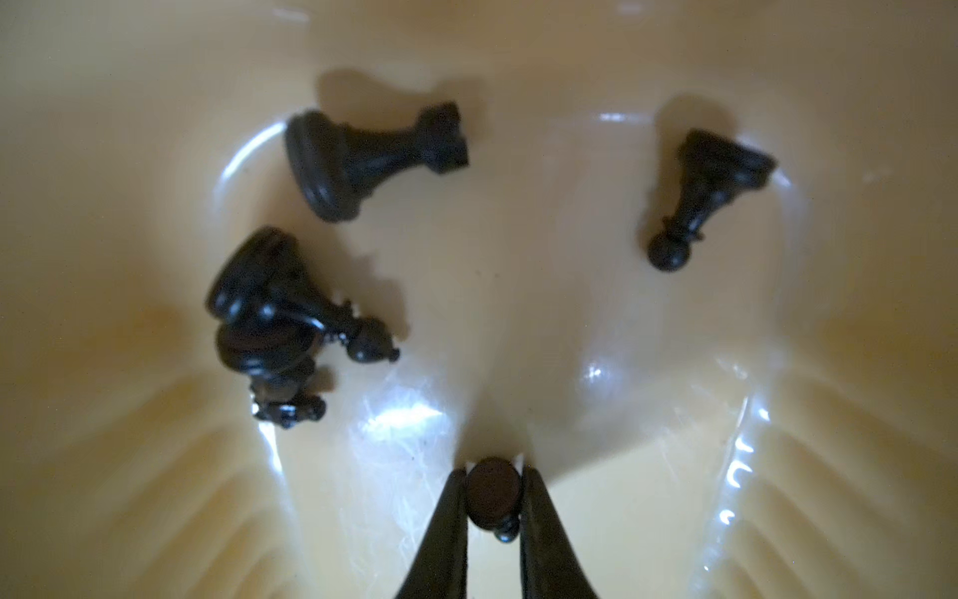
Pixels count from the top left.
Is the gripper situated to the left of the pawn near <710, 192>?
Answer:
yes
hand right of the rook near <373, 160>?
Answer:
yes
Would shifting the yellow tray near <156, 156> to the right be the way to align it with the stationary gripper?
Answer:
yes
With this view, which vertical direction should the gripper go to avoid bumping into the pawn near <710, 192>?
Answer:
down
